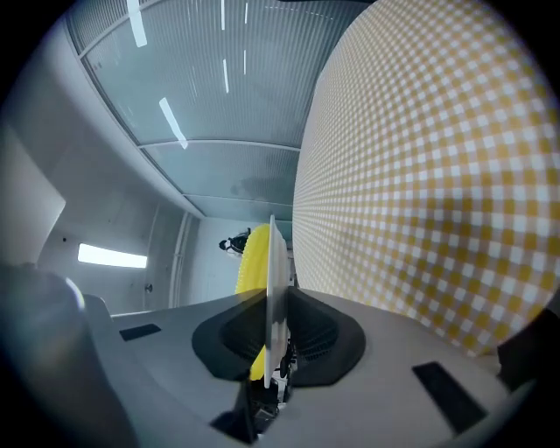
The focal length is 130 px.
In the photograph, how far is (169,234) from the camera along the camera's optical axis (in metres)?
2.481

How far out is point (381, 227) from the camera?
15.9 cm

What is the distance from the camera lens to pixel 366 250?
0.186m

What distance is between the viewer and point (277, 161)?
1195 millimetres

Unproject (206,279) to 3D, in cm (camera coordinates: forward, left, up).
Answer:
(272.3, 174.1, -131.3)

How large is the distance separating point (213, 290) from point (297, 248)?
2984mm

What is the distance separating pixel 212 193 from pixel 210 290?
7.339ft

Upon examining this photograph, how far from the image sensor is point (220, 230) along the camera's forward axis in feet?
9.843

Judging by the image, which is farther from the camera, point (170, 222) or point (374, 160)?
point (170, 222)

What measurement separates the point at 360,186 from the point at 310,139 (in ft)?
1.653

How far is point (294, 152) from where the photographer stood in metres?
1.073

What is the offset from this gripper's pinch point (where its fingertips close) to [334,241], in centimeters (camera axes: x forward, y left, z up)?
(18.9, -13.1, 1.2)

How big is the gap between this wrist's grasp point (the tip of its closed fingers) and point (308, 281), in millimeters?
370

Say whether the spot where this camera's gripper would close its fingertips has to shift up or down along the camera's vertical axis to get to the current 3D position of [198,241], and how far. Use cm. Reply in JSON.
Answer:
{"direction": "down", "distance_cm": 37.8}

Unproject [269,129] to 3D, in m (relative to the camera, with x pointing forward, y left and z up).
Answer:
(0.874, 0.094, 0.704)

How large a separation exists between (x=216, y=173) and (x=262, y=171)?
555 millimetres

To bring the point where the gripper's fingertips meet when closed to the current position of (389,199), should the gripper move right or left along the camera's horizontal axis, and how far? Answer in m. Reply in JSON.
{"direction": "right", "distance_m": 0.152}

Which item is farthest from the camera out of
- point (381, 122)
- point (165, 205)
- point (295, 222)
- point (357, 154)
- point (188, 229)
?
point (188, 229)

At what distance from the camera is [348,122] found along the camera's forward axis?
245 mm

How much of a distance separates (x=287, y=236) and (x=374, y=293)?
100.96 inches

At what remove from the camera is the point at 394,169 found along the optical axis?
0.454 ft

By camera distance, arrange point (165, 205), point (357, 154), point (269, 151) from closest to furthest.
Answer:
point (357, 154)
point (269, 151)
point (165, 205)

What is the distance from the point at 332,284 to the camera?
27.2 cm

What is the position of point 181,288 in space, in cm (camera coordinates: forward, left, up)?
(256.0, 240.9, -156.7)

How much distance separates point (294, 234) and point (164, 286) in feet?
11.009

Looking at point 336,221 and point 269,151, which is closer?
point 336,221

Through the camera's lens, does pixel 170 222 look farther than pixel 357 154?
Yes
